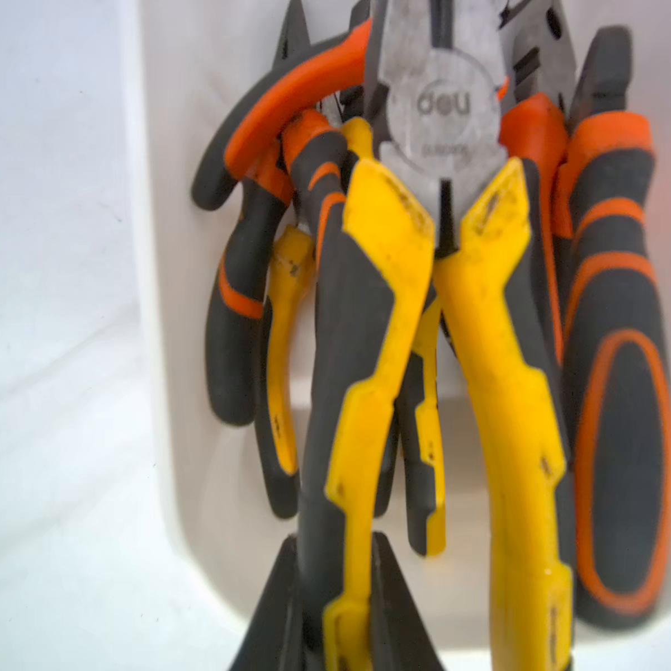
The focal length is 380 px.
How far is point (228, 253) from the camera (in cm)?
13.0
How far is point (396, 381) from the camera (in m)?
0.06
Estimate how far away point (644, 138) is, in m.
0.10
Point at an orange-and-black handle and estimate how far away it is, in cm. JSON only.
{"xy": [618, 403], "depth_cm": 8.4}
